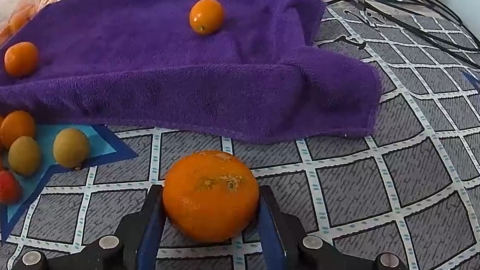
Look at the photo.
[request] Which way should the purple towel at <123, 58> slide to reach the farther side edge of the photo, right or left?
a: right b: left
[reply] a: right
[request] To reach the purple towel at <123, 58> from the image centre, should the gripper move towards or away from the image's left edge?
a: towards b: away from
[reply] a: towards
